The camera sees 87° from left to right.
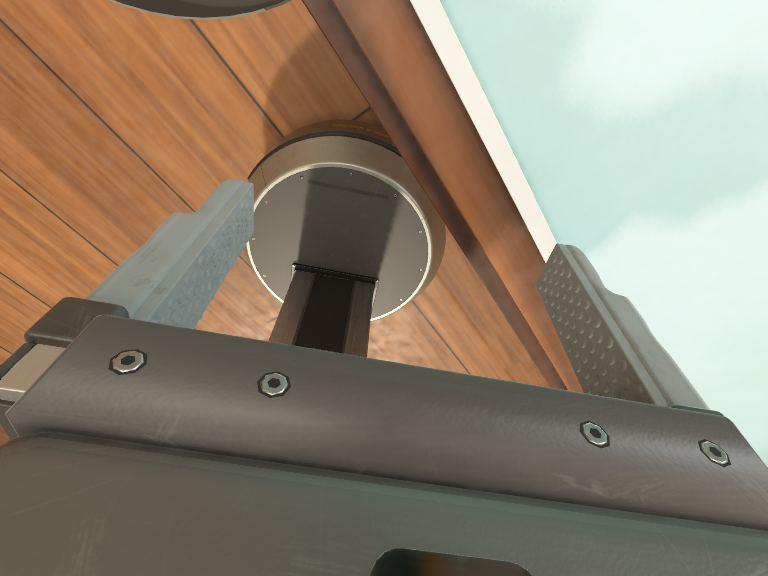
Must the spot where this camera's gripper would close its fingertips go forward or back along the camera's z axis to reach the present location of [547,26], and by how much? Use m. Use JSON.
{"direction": "forward", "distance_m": 0.187}

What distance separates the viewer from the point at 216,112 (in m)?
1.085

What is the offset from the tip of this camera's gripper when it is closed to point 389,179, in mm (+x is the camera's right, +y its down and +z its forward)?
(5, -227, 764)

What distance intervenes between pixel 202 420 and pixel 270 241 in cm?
101.2

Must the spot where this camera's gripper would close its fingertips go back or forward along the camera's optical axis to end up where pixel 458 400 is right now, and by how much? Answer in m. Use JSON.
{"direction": "back", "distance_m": 0.087}

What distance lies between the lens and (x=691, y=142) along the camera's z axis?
1.275 feet

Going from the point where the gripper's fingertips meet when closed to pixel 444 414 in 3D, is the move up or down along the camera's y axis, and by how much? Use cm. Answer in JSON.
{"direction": "down", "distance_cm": 3.8}

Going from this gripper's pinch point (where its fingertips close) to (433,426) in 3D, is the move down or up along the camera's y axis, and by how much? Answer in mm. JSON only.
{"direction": "down", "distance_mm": 39}

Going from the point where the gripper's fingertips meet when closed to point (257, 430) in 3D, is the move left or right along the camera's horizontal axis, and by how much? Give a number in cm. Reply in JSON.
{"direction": "left", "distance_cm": 2.4}

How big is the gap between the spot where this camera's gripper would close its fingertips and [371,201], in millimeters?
817

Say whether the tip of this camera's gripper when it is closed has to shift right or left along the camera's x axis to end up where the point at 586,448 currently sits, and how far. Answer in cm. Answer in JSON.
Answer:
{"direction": "right", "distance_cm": 2.3}

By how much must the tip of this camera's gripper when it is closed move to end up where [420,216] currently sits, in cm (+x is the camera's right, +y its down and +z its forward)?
(8.0, -15.2, 81.4)

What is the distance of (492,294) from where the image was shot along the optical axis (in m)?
0.577

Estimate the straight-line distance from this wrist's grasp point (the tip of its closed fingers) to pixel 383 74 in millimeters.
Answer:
282

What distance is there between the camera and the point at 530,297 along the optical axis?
51.6 cm

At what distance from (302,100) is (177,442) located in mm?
1146

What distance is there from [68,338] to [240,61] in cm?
114.3

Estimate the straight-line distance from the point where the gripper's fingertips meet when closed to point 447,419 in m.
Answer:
0.099

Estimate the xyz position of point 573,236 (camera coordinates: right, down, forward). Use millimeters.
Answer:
(212, -58, 453)

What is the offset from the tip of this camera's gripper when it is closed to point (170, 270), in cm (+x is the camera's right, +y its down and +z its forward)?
(-5.8, 1.5, -5.6)
